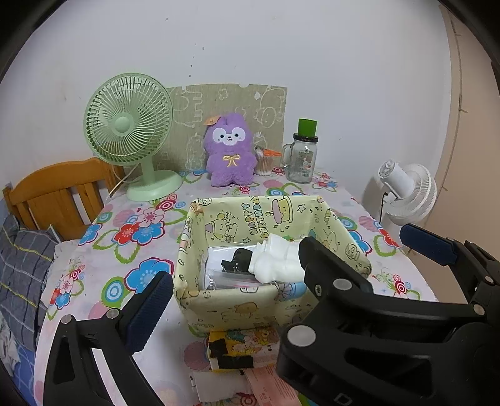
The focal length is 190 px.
> Suppose a depth sensor read the purple plush as exactly as far away as the green desk fan, and the reading for the green desk fan was accurate. Was the reading for the purple plush too high or too low?
Too low.
> Asked which side of the purple plush the green desk fan is on, which answer would be the truth, left or right?
Left.
> To shift a zoomed-in viewing window from the green lid over to the purple plush, would the window move right or left?
Left.
> After swapping the positions of the green desk fan and the green lid in an editor, which side of the green desk fan is the green lid on, left or right?
Left.
